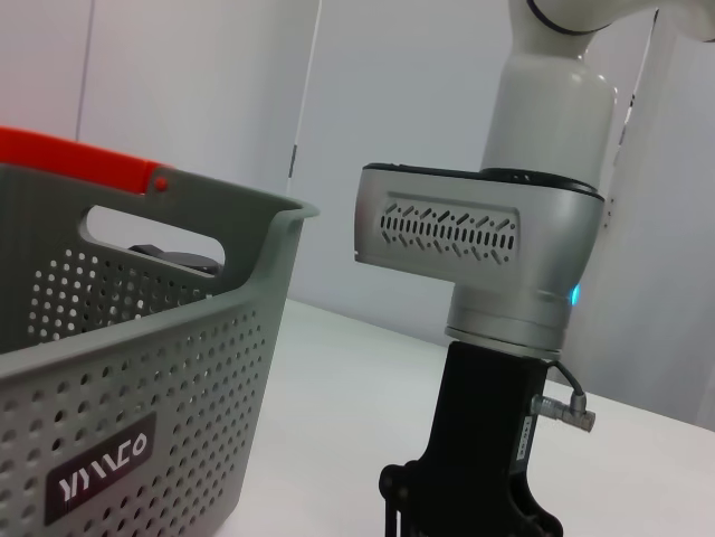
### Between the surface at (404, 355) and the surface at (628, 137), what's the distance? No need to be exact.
363 mm

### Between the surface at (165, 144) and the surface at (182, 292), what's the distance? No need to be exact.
254 mm

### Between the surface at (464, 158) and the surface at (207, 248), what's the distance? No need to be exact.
327 mm

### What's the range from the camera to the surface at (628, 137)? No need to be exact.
798 mm

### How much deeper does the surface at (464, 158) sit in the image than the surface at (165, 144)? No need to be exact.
181 mm

